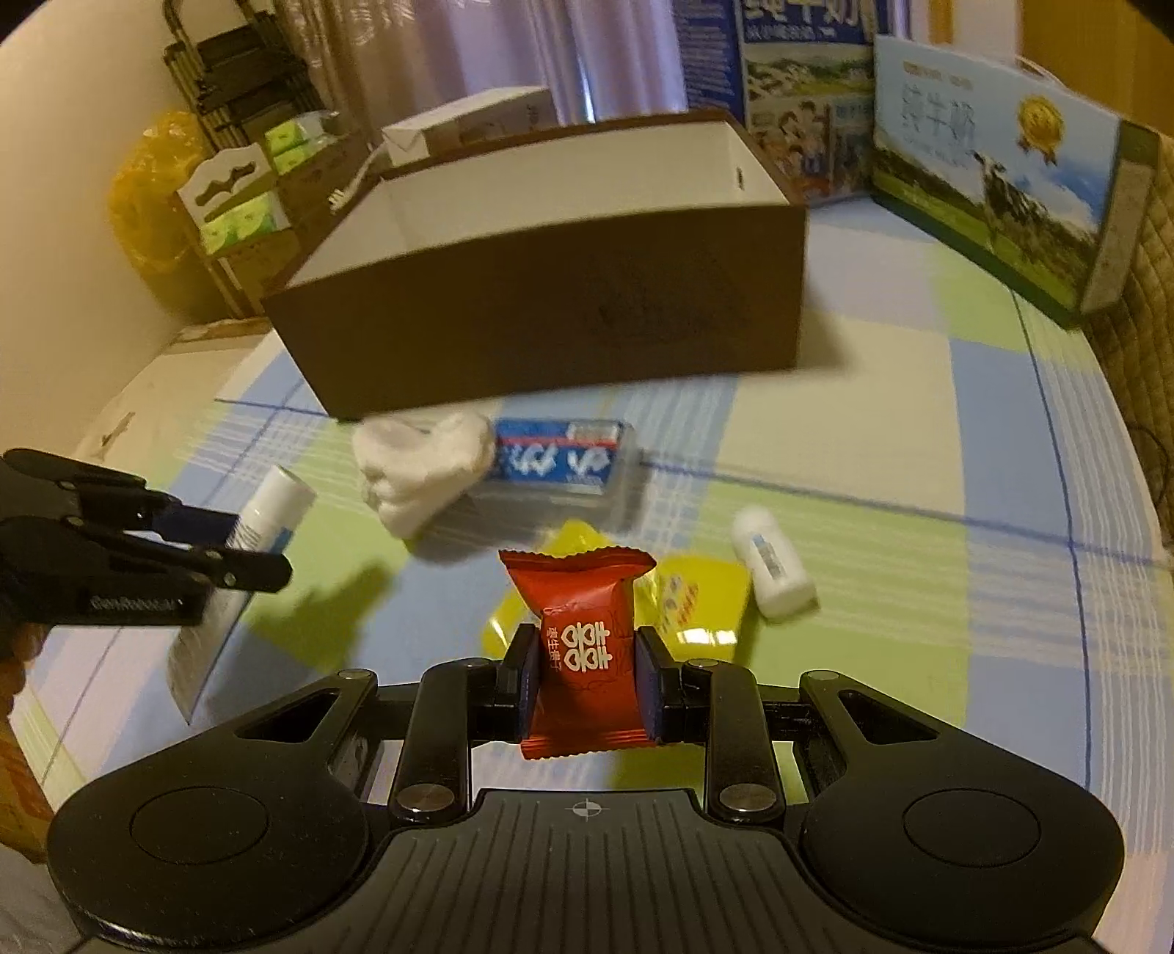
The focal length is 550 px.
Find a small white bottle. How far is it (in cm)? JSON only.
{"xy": [775, 569], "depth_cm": 22.3}
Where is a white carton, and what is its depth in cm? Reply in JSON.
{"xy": [470, 120], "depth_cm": 50.2}
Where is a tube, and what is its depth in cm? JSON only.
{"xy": [257, 520], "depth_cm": 22.1}
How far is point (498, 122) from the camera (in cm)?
52.2
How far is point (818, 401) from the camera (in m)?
0.312
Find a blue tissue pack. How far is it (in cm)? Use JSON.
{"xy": [561, 458], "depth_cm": 28.1}
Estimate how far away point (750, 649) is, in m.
0.229
